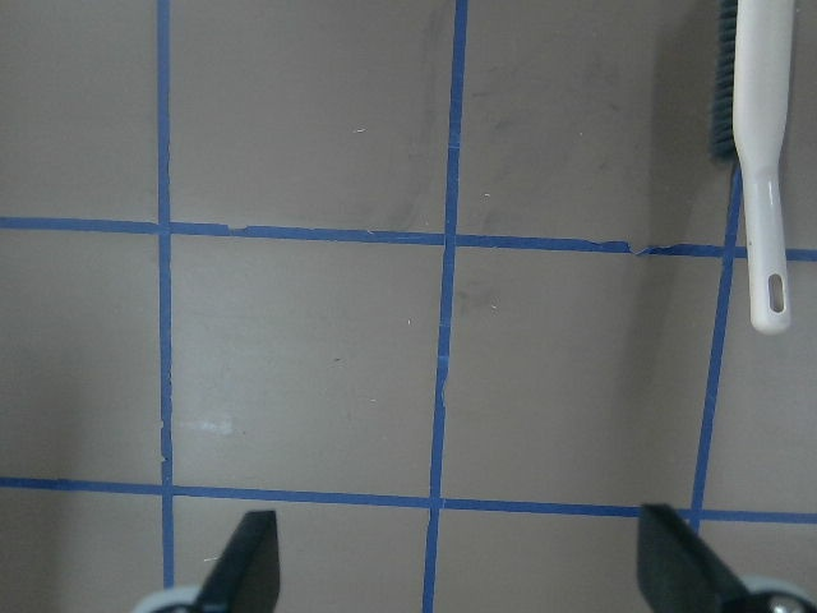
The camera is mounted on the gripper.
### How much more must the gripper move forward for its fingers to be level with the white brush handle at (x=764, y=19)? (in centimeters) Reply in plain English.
Ignoring sideways offset, the white brush handle at (x=764, y=19) is ahead of the fingertips along the approach axis by 29.0 centimeters.

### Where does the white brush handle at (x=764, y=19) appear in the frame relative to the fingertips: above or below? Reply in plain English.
The white brush handle at (x=764, y=19) appears above the fingertips in the frame.

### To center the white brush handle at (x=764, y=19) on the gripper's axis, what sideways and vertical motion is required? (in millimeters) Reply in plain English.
To center the white brush handle at (x=764, y=19) on the tool axis, the gripper moves 239 millimeters to the right and 236 millimeters up.

